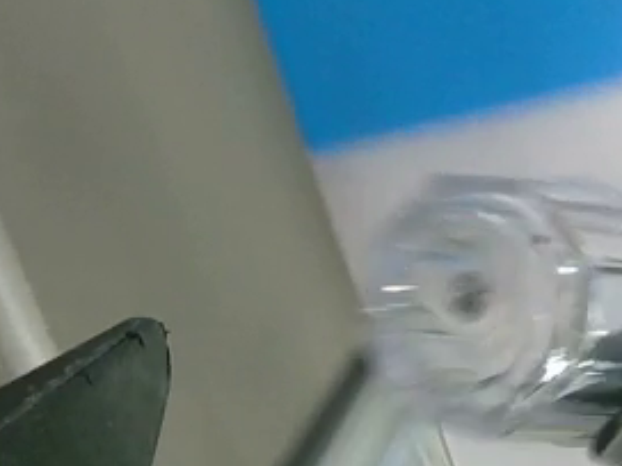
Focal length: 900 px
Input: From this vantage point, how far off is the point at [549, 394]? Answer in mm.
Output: 208 mm.
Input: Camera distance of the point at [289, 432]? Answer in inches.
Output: 26.4 in.
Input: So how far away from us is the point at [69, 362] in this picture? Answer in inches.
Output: 4.9 in.
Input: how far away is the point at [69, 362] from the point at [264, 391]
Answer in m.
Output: 0.536 m.
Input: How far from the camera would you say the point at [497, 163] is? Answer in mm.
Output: 754 mm.
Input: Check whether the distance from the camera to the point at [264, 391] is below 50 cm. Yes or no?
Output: No.
